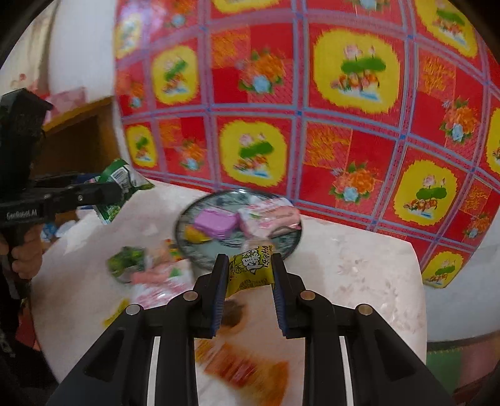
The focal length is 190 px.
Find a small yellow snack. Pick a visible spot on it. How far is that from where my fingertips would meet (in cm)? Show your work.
Where the fingertips would meet: pixel (251, 262), depth ≈ 12.9 cm
Small yellow snack: pixel (193, 236), depth ≈ 23.6 cm
Ahead = object depth − fingertip depth = 23.6 − 12.9 = 10.7 cm
Right of the fingertips ≈ -7.4 cm
Down from the fingertips ≈ -0.2 cm
Total distance = √(ahead² + right² + down²) = √(10.7² + (-7.4)² + (-0.2)²) = 13.0 cm
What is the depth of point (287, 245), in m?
0.22
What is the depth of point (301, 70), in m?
0.19
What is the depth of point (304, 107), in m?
0.22
